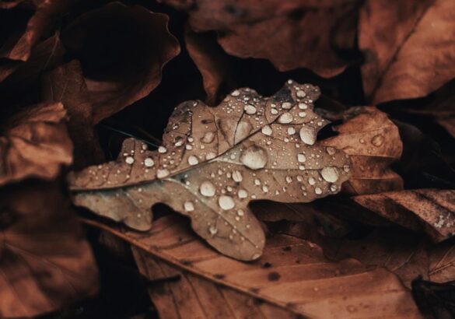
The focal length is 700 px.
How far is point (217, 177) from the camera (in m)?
0.204
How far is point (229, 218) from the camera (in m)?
0.199
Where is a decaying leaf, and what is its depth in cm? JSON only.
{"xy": [222, 166], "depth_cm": 20.6}
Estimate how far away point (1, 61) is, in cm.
21.4
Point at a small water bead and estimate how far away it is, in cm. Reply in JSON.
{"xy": [254, 157], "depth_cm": 20.9}
